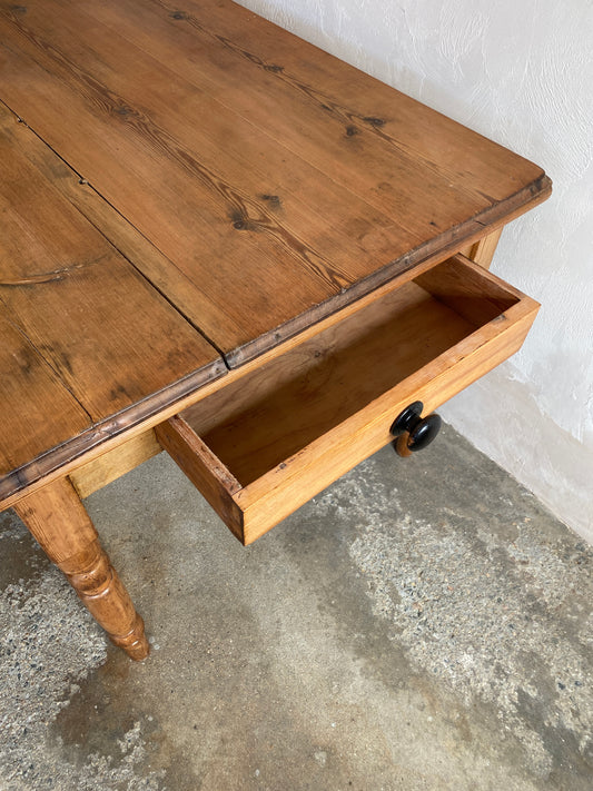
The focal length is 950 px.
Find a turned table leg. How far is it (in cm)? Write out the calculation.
Pixel: (83, 561)
Edge pixels: (39, 490), (144, 656)
Size in pixels = sqrt((144 - 39)^2 + (656 - 490)^2) = 196 px
Actual size ≈ 35.0 cm
Depth = focal length * actual size / size in pixels = 950 * 35.0 / 196 = 169.6 cm
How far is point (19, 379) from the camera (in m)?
1.450
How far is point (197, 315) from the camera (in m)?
1.533
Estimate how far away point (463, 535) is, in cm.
236.0
